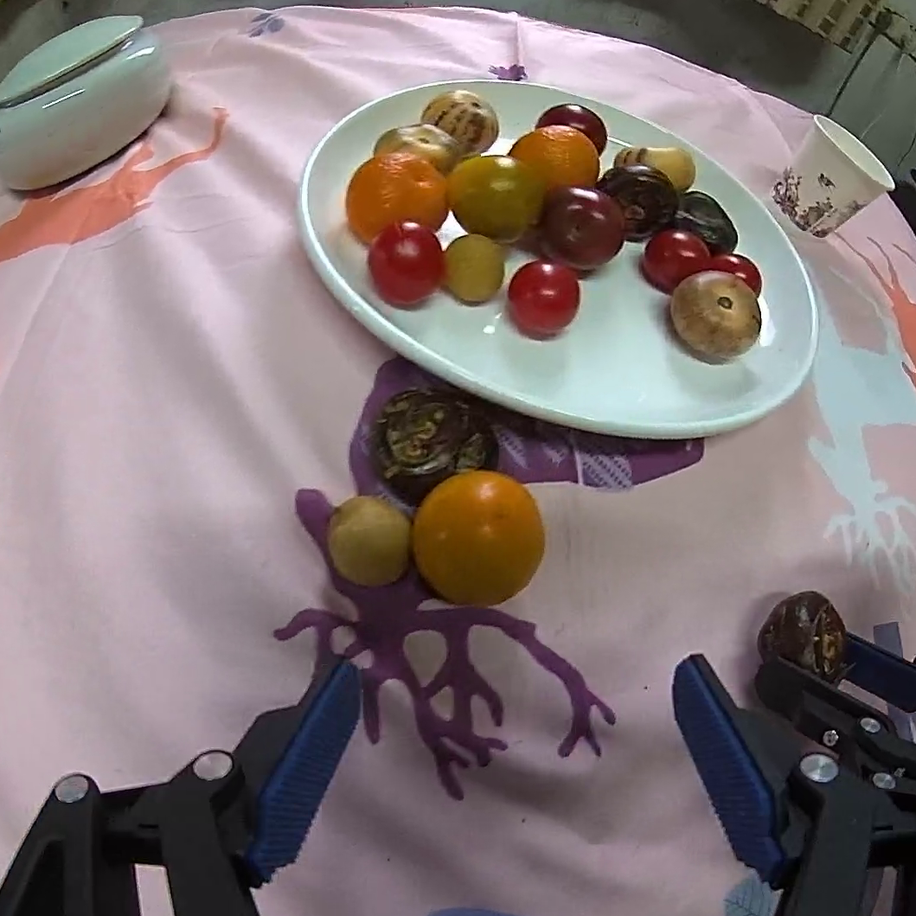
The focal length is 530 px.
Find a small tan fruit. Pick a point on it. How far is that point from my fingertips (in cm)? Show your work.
Where the fingertips would meet: at (515, 661), depth ≈ 13.1 cm
Small tan fruit: at (369, 540), depth ≈ 15.1 cm
Ahead = object depth - fingertip depth = 15.1 - 13.1 = 2.0 cm
Right of the fingertips ≈ -4.2 cm
Down from the fingertips ≈ -3.0 cm
Distance = √(ahead² + right² + down²) = √(2.0² + (-4.2)² + (-3.0)²) = 5.5 cm
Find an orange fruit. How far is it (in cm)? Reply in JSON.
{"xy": [479, 537], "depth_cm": 14.5}
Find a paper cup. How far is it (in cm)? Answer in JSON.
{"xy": [832, 185], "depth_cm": 25.4}
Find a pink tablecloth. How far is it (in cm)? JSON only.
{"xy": [127, 492], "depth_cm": 15.4}
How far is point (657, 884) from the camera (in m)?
0.155
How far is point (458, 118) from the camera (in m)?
0.211
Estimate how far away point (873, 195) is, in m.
0.248
